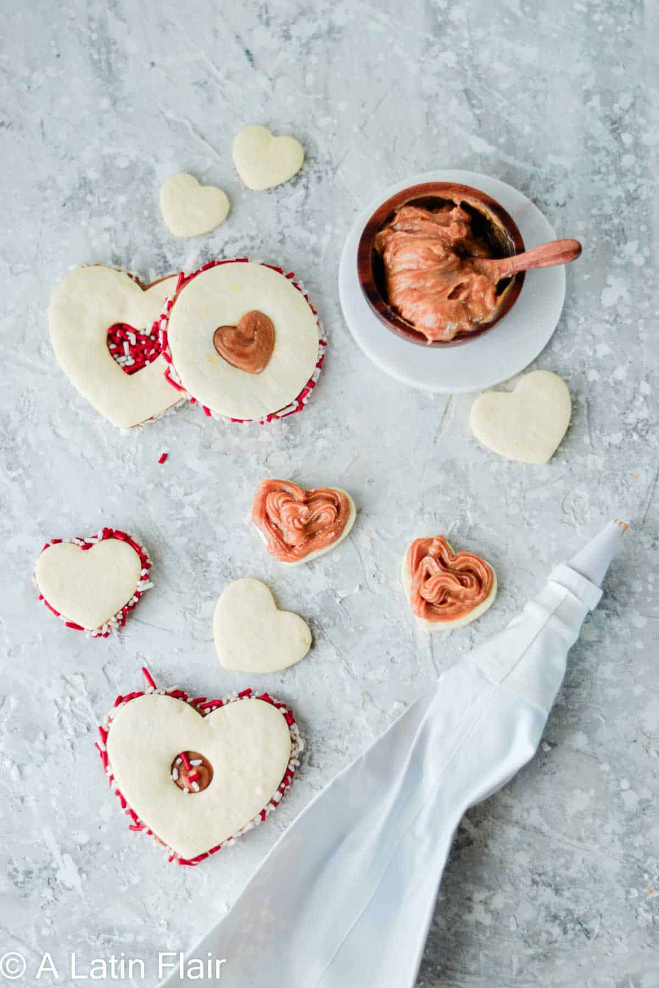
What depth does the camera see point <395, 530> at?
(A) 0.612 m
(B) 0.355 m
A

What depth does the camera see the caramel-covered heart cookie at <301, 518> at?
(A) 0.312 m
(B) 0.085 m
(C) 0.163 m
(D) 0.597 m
D

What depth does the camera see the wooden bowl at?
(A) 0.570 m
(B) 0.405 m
A

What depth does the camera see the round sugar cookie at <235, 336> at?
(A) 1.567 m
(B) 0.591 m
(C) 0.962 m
B

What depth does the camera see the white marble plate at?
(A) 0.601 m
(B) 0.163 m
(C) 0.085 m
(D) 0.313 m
A

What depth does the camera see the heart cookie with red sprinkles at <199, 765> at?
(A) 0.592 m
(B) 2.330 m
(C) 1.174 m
A

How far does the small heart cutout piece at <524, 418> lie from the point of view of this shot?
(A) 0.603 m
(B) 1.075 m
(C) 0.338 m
A

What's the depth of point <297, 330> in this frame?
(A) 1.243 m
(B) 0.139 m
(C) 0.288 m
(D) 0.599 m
D

